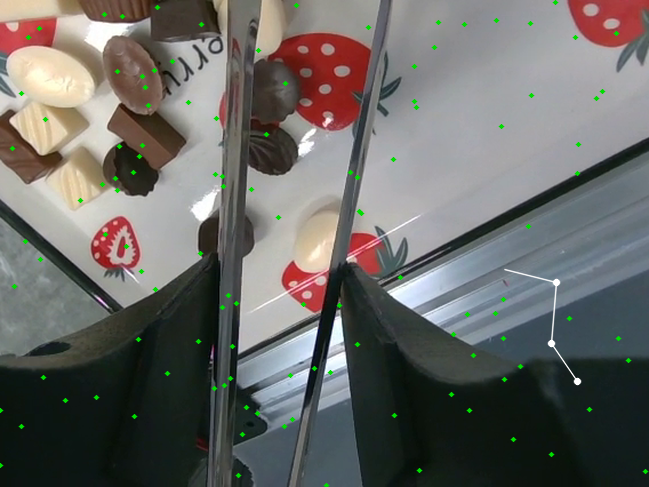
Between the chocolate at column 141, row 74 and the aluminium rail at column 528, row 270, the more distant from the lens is the aluminium rail.
